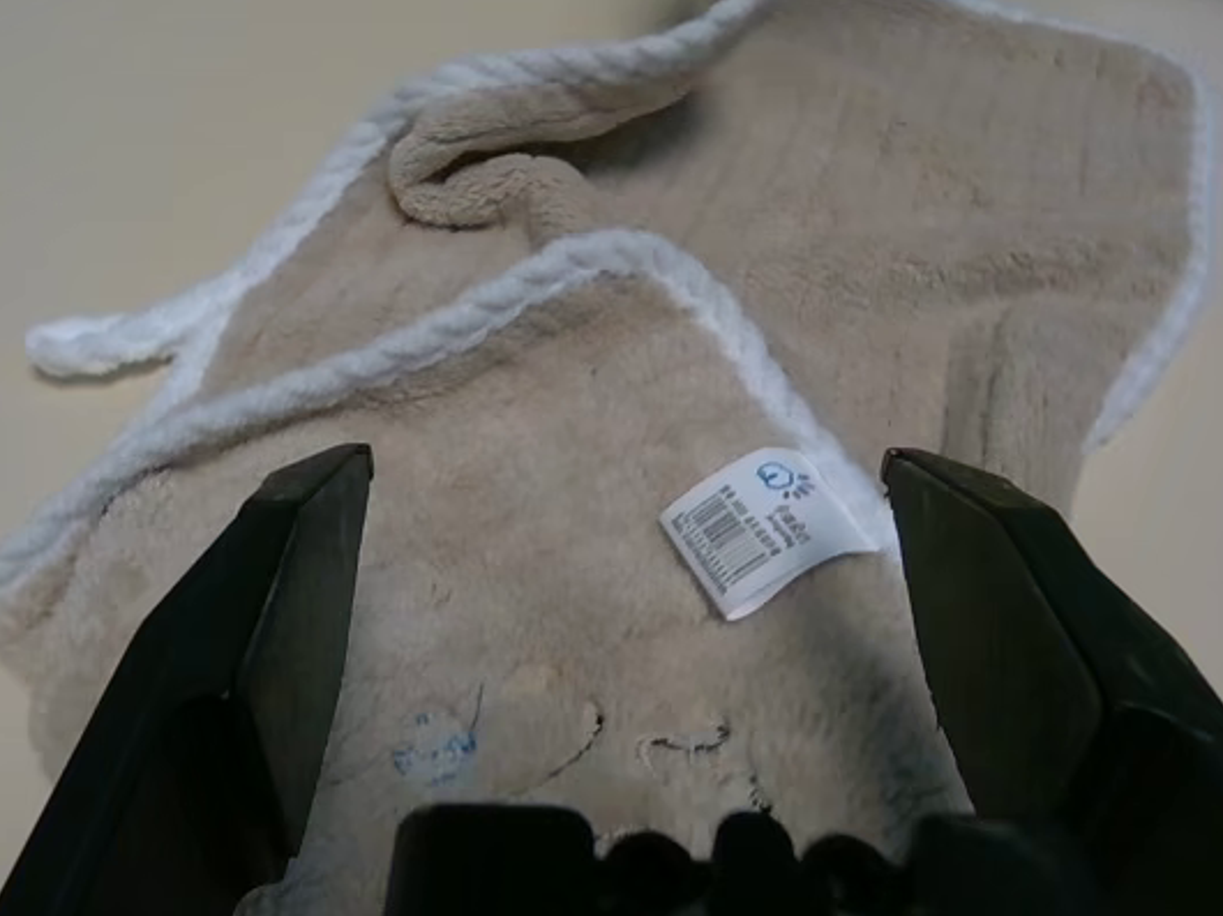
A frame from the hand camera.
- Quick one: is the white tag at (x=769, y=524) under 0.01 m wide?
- Nope
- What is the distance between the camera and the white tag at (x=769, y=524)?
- Approximately 15.8 cm
